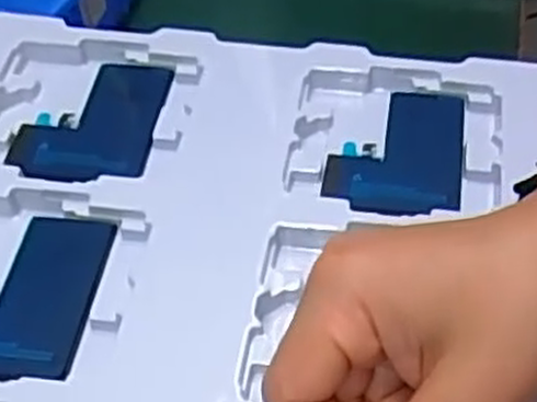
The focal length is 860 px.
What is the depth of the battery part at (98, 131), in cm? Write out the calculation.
Opposite edges: (7, 163), (172, 71)
Real size ≈ 8.6 cm
Size in pixels = √((172 − 7)² + (163 − 71)²) = 189 px
Depth = focal length × real size ÷ size in pixels = 860 × 8.6 ÷ 189 = 39.1 cm
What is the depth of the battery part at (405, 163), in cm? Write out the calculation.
Opposite edges: (326, 159), (464, 159)
Real size ≈ 6.1 cm
Size in pixels = 464 − 326 = 138 px
Depth = focal length × real size ÷ size in pixels = 860 × 6.1 ÷ 138 = 38.0 cm
